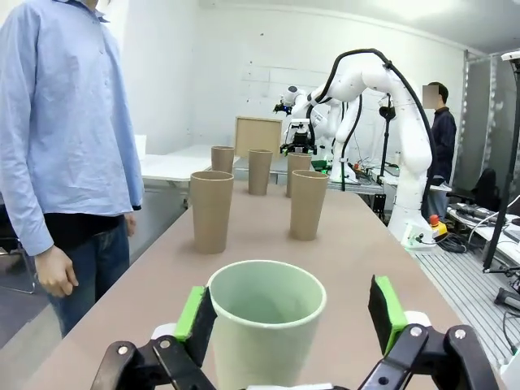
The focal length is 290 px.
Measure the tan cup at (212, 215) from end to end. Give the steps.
Physical size: about 17.5 cm
Edges: (212, 171), (212, 253)
Size in pixels = 253 - 171 = 82 px
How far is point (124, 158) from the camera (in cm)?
74.4
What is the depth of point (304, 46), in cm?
349.3
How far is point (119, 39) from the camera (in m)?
1.692
